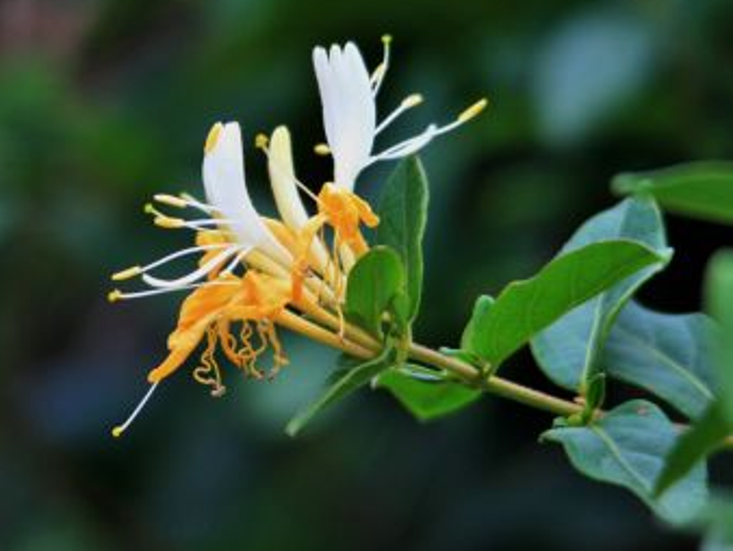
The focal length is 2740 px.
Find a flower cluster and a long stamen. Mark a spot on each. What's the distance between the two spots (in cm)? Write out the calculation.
Flower cluster: pixel (265, 246), depth: about 41.0 cm
Long stamen: pixel (163, 291), depth: about 42.1 cm
Offset across the image: about 1.7 cm
Depth offset = 42.1 - 41.0 = 1.1 cm
Total distance = sqrt(offset across the image^2 + depth offset^2) = sqrt(1.7^2 + 1.1^2) = 2.0 cm
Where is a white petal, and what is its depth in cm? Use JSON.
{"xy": [235, 191], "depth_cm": 40.6}
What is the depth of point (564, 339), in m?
0.430
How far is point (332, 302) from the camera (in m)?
0.409
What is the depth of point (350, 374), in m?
0.400
